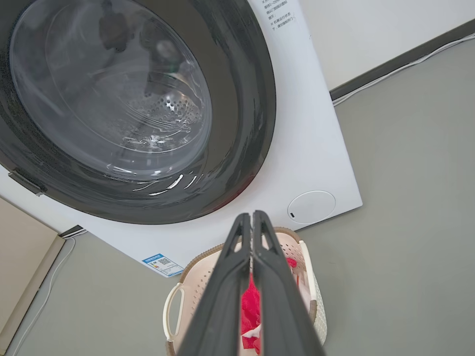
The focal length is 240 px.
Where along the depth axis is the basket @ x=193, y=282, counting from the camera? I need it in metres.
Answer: 0.566 m
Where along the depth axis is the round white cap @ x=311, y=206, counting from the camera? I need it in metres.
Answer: 0.585 m
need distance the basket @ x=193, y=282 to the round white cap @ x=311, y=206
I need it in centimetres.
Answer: 33.2 cm
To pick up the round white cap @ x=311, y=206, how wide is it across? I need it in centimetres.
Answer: 11.9 cm
